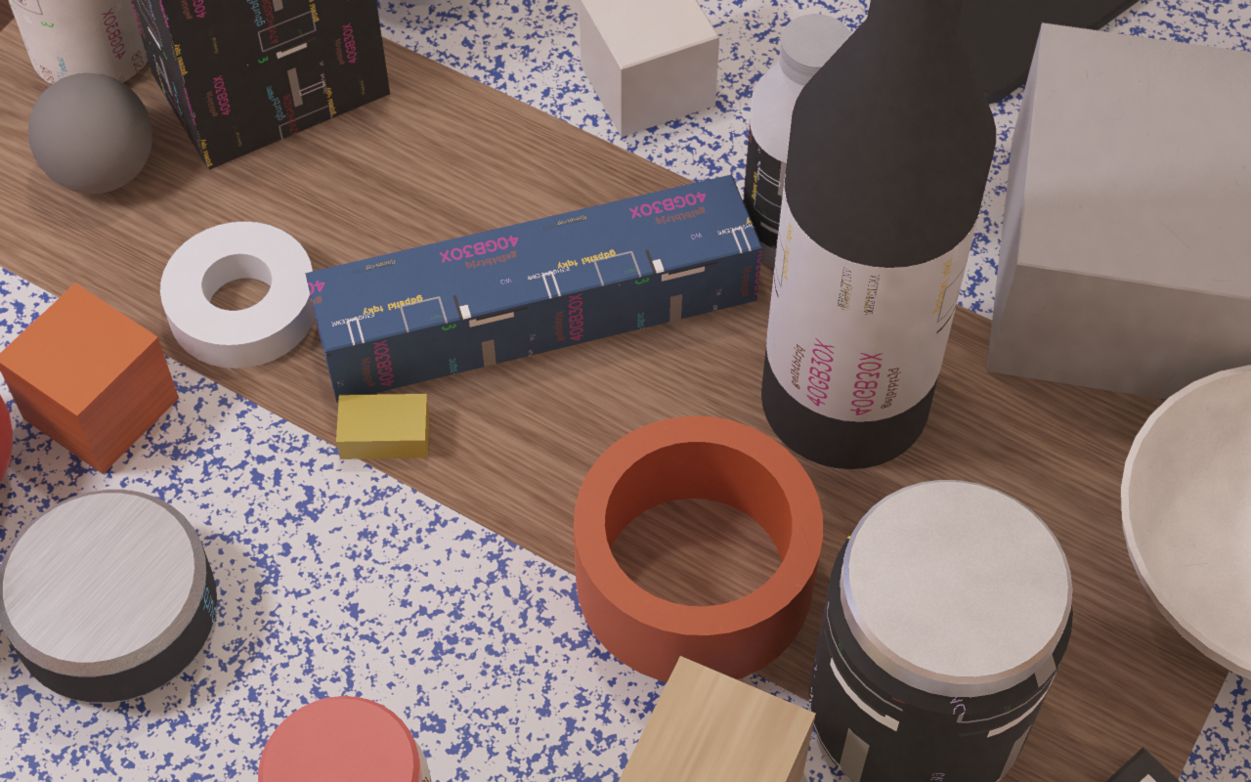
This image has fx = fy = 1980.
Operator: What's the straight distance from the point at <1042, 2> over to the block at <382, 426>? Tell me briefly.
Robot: Around 16.2 in.
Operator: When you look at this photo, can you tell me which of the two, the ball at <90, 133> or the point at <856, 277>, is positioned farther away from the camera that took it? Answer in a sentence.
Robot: The ball at <90, 133> is further away.
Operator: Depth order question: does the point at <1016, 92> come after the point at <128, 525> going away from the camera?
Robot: yes
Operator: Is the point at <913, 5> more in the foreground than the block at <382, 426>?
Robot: yes
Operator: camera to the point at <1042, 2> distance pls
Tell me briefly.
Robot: 39.8 in from the camera.
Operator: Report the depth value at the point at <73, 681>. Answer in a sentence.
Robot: It's 31.1 in away.
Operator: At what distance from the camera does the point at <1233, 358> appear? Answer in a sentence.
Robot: The depth is 33.6 in.
